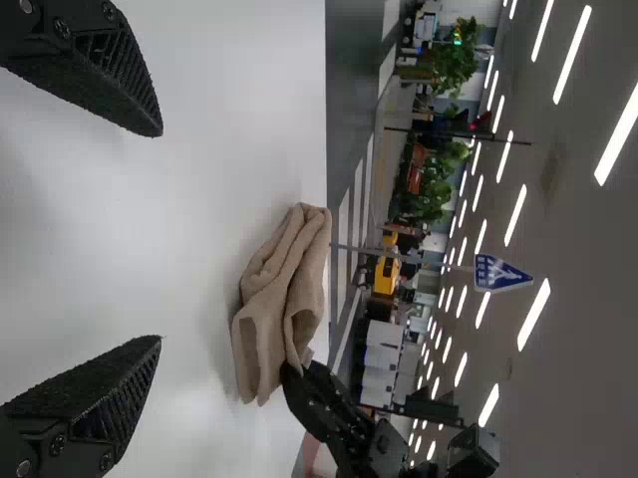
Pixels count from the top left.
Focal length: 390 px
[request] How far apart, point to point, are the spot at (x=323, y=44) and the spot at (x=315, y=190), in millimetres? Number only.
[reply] 213
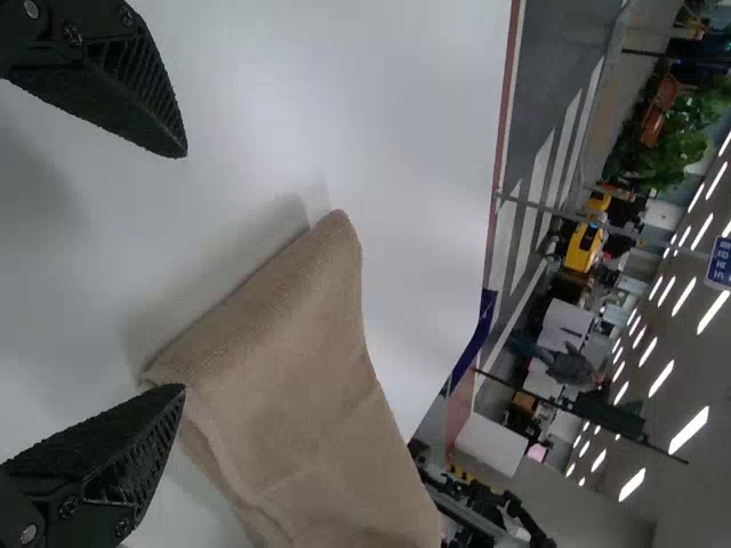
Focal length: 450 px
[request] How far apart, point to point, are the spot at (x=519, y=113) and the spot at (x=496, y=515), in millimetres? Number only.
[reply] 2974
